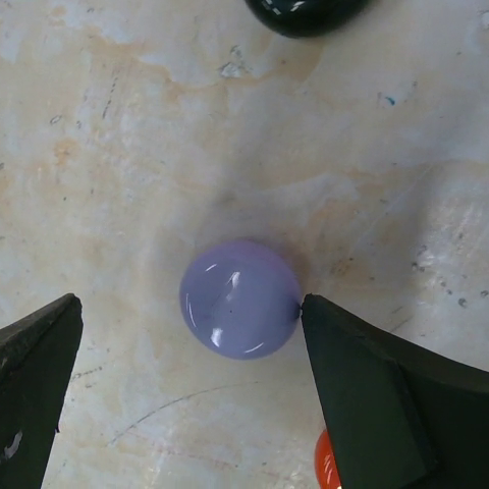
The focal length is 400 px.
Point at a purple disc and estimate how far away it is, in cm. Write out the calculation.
Pixel: (239, 290)
Opposite edges: (198, 257), (283, 342)
Apparent size = √((283 − 198)² + (342 − 257)²) = 120 px
Physical size ≈ 4.9 cm
Depth = focal length × physical size ÷ apparent size = 400 × 4.9 ÷ 120 = 16.3 cm
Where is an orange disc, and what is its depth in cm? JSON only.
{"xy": [325, 464], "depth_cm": 15.9}
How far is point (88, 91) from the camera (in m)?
0.17
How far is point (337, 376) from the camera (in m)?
0.11
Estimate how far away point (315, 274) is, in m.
0.16
